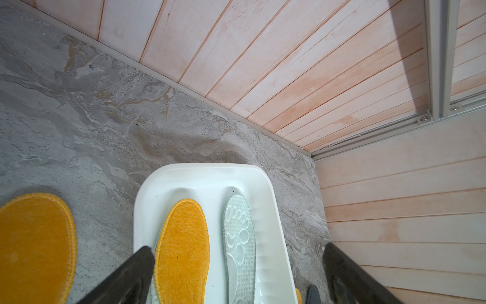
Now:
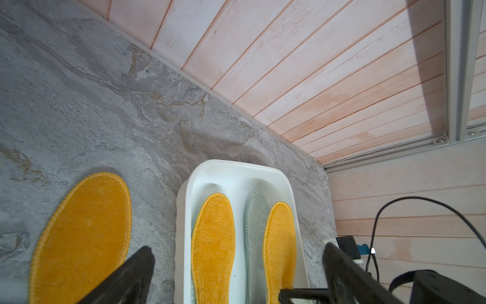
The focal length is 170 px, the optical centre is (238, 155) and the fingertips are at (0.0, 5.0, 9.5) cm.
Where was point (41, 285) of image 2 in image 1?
out of view
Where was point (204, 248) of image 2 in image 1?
[170, 263]
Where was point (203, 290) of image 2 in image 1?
out of view
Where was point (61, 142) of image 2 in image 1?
out of view
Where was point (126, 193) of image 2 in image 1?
[66, 214]
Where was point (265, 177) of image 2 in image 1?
[242, 175]
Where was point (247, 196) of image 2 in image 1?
[223, 197]
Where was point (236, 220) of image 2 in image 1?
[210, 225]
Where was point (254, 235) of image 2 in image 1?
[233, 237]
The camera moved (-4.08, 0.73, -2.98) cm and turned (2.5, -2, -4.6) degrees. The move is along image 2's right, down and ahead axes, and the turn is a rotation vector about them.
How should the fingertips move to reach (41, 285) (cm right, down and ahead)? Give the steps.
Same point in image 1: out of view, so can't triangulate
Depth ≈ 15.9 cm
Right of the camera ≈ -18.6 cm
Down from the camera ≈ 11.5 cm
From the fingertips = (right, down, depth) − fingertips = (-18.6, 11.5, 15.9) − (0.0, 5.0, 9.5) = (-18.6, 6.5, 6.4) cm
Between the fingers? no
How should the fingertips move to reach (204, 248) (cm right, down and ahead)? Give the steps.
Same point in image 1: (170, 263)
Lens distortion: small
With the camera's turn undone = (170, 263) rotated by (-2.5, 2, 4.6) degrees = (166, 266)
Parallax in x = 166 − 204 = -38 px
Pixels from centre = 166 − 238 = -72 px
Depth = (focal length × move right − pixels from centre × move ahead) ÷ parallax = (170 × (-4.08) − (-72) × (-2.98)) ÷ (-38) = (-693.6 − 214.56) ÷ (-38) = -908.16 ÷ (-38) = 23.9 cm
Right of the camera ≈ -4.8 cm
Down from the camera ≈ 12.2 cm
From the fingertips = (right, down, depth) − fingertips = (-4.8, 12.2, 23.9) − (0.0, 5.0, 9.5) = (-4.8, 7.2, 14.4) cm
Between the fingers? no
